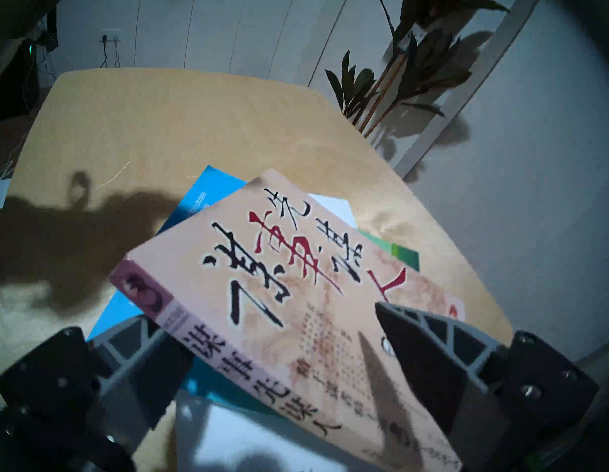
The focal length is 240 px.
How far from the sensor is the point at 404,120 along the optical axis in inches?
49.62

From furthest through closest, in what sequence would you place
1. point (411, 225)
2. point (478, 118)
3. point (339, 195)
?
point (478, 118), point (411, 225), point (339, 195)

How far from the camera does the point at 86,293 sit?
166 mm

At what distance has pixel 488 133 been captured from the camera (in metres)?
1.086

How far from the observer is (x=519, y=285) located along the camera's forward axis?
1.056m

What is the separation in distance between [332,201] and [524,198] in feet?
4.081

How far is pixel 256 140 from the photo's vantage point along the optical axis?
0.377 m

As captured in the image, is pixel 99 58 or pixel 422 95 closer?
pixel 422 95

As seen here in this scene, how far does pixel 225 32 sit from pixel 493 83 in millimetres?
2089

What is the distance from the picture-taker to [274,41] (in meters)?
2.089

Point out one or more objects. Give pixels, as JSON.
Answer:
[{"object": "beige-pink paperback", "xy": [292, 299]}]

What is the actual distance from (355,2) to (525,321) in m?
2.315

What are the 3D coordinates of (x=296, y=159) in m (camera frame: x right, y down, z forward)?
(-0.012, -0.121, 0.383)

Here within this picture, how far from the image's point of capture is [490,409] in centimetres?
5.3

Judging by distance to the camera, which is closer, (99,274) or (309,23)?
(99,274)

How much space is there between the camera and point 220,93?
0.433 m

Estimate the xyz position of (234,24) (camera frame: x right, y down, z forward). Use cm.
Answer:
(-59.4, -183.5, 180.7)

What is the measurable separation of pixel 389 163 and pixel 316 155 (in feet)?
3.682
